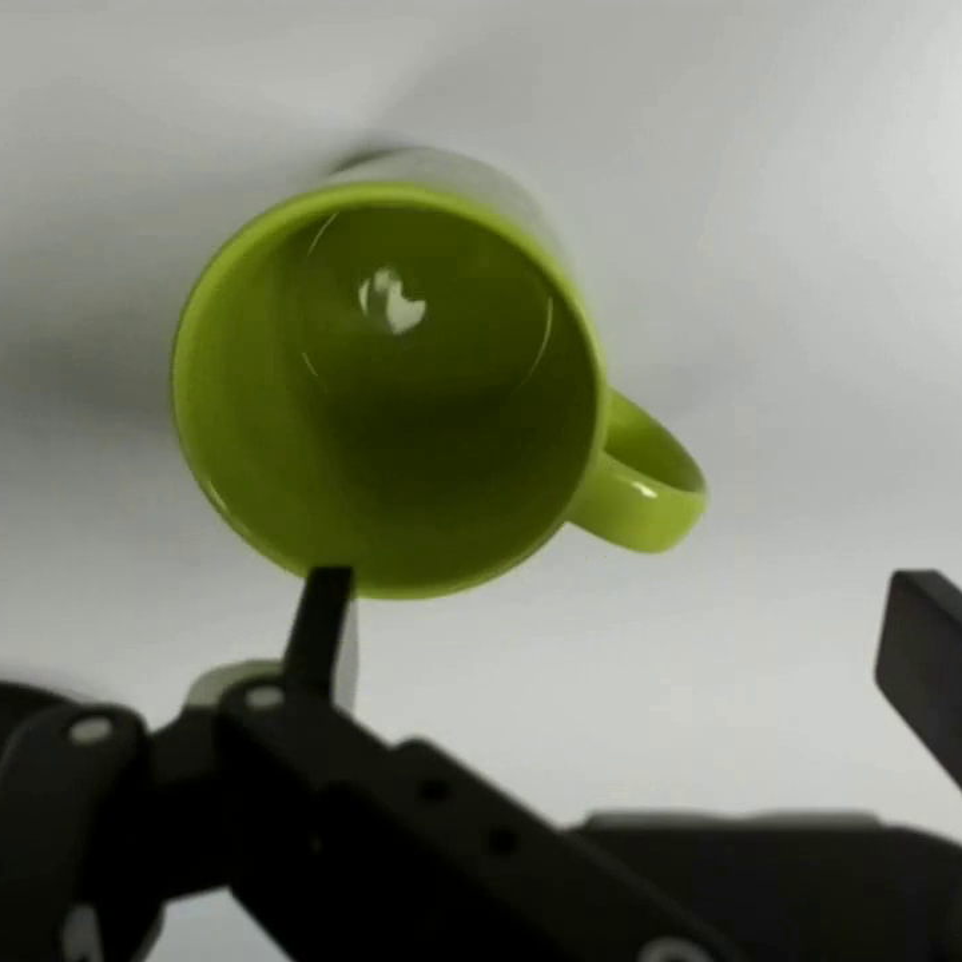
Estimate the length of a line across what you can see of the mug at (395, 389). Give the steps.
Actual span ≈ 8.4 cm
Edges: (281, 203), (506, 569)
Span in the image = sqrt((506 - 281)^2 + (569 - 203)^2) = 430 px
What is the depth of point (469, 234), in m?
0.267
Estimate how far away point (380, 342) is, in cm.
28.1
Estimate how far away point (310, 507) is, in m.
0.226
